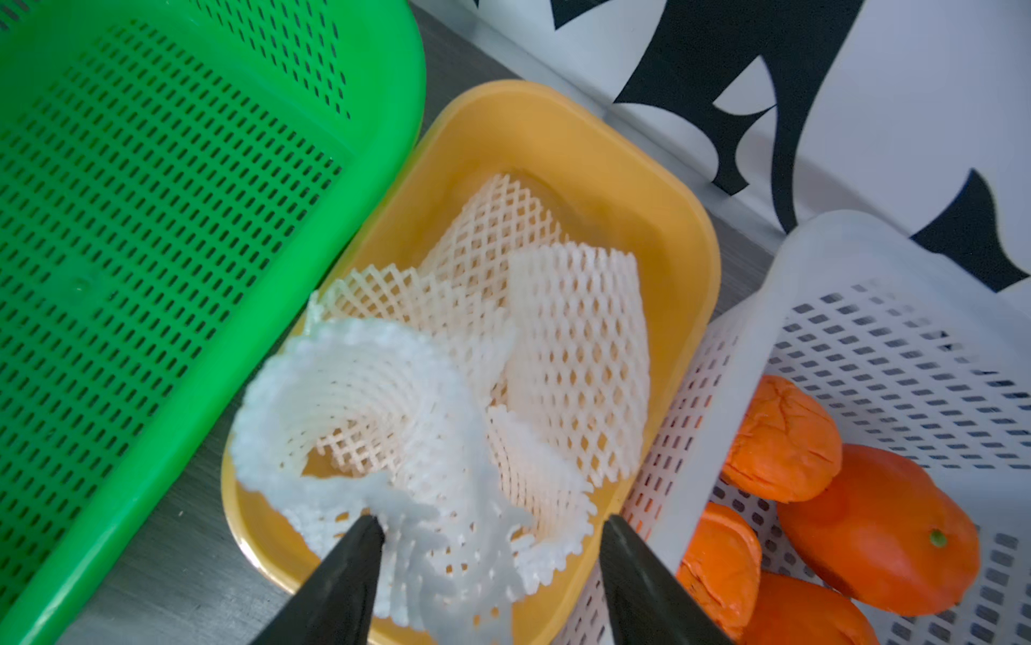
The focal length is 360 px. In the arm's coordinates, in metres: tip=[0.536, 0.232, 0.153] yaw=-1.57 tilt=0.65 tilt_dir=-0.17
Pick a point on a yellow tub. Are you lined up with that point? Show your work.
Yellow tub: pixel (558, 113)
Going straight down, the gripper lands at: (470, 454)
Gap right in the image ≈ 0.038 m
Gap up in the image ≈ 0.169 m
Image right, in the arm's axes = (cos(yaw), sin(yaw)) = (cos(-1.57), sin(-1.57)) = (0.001, -1.000)
Image up, in the arm's axes = (-sin(yaw), cos(yaw)) = (1.000, 0.001)
Move = gap right · image right + gap up · image up = 0.038 · (0.001, -1.000) + 0.169 · (1.000, 0.001) = (0.169, -0.038) m
New position = tip + move = (0.536, 0.232) + (0.169, -0.038) = (0.705, 0.194) m
Distance to move = √(0.169² + (-0.038)²) = 0.173 m
Lined up (within 0.02 m)? 0.173 ≥ 0.02, so no
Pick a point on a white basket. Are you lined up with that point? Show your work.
White basket: pixel (725, 364)
Going straight down, the gripper lands at: (470, 454)
Gap right in the image ≈ 0.096 m
Gap up in the image ≈ 0.046 m
Image right, in the arm's axes = (cos(yaw), sin(yaw)) = (cos(-1.57), sin(-1.57)) = (0.001, -1.000)
Image up, in the arm's axes = (-sin(yaw), cos(yaw)) = (1.000, 0.001)
Move = gap right · image right + gap up · image up = 0.096 · (0.001, -1.000) + 0.046 · (1.000, 0.001) = (0.046, -0.096) m
New position = tip + move = (0.536, 0.232) + (0.046, -0.096) = (0.582, 0.136) m
Distance to move = √(0.046² + (-0.096)²) = 0.106 m
Lined up (within 0.02 m)? 0.106 ≥ 0.02, so no
